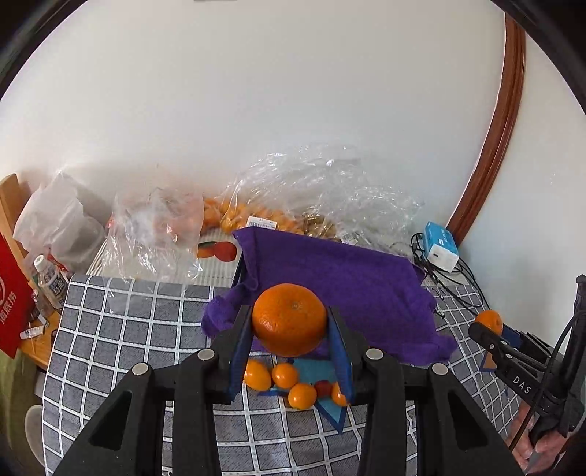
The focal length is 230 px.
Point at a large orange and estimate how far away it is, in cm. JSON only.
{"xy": [289, 318], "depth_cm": 10.0}
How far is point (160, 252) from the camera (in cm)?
31.2
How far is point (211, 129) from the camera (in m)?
0.382
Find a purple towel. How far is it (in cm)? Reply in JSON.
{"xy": [377, 291], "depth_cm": 38.5}
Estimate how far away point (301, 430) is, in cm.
19.8
